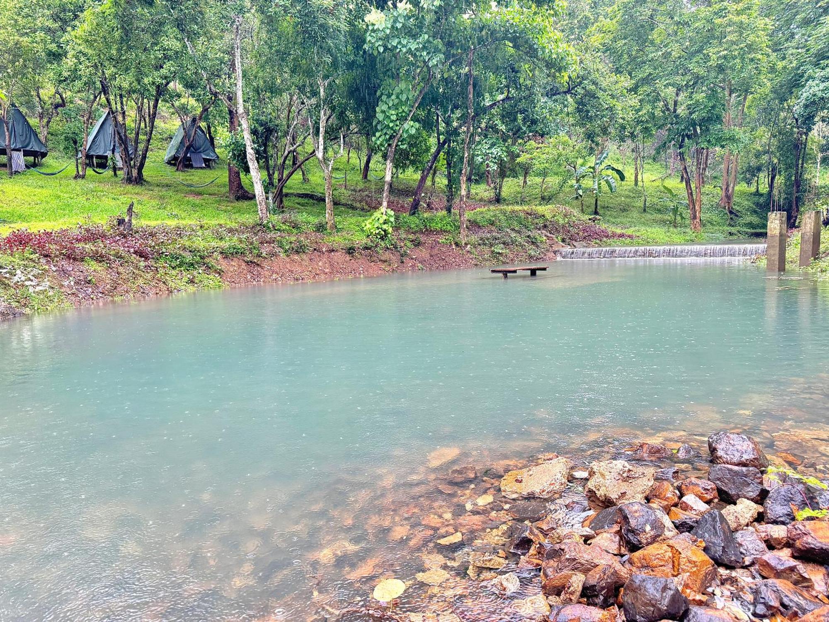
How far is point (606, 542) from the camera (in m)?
3.094
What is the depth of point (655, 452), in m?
4.359
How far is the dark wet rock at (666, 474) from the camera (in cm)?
391.2
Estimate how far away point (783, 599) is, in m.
2.562
